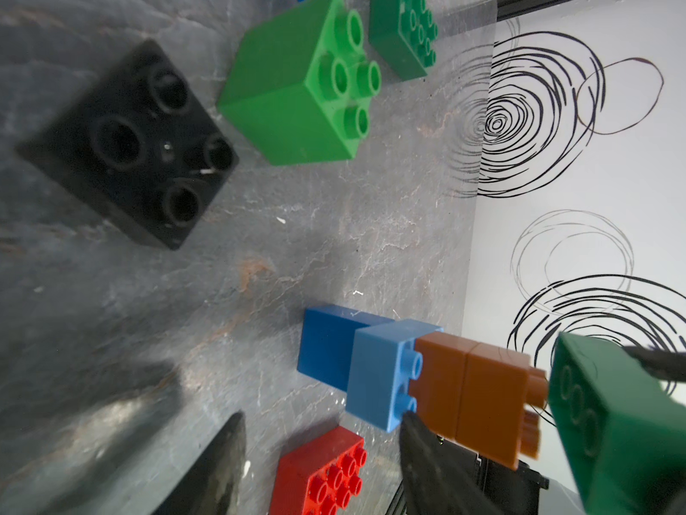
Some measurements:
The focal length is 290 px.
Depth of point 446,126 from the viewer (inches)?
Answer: ~14.2 in.
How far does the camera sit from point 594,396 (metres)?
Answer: ~0.092 m.
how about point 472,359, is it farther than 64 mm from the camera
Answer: Yes.
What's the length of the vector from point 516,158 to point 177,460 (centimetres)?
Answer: ~76.2 cm.
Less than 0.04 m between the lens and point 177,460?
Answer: No.
